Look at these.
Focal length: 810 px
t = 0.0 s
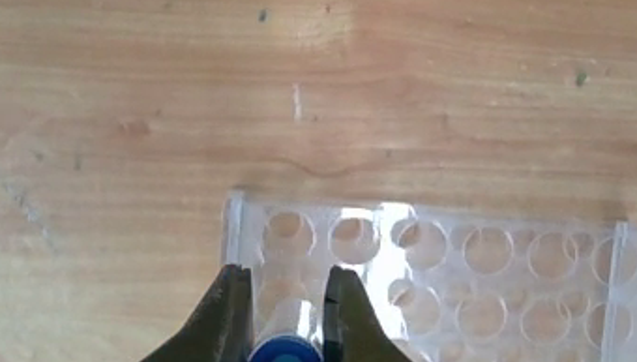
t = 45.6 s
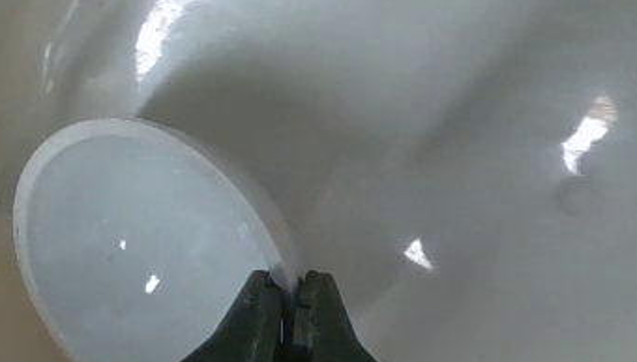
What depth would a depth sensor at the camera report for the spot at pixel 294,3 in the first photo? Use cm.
25.1
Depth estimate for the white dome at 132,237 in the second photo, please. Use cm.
16.3
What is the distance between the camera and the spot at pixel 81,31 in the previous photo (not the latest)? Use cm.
24.8
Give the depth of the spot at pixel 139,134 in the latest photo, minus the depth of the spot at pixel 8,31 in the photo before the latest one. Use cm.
-9.4
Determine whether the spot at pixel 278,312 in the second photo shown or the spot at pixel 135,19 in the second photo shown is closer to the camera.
spot at pixel 278,312 in the second photo shown
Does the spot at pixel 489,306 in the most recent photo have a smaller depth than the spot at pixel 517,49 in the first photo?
yes
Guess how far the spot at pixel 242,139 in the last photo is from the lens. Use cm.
18.3
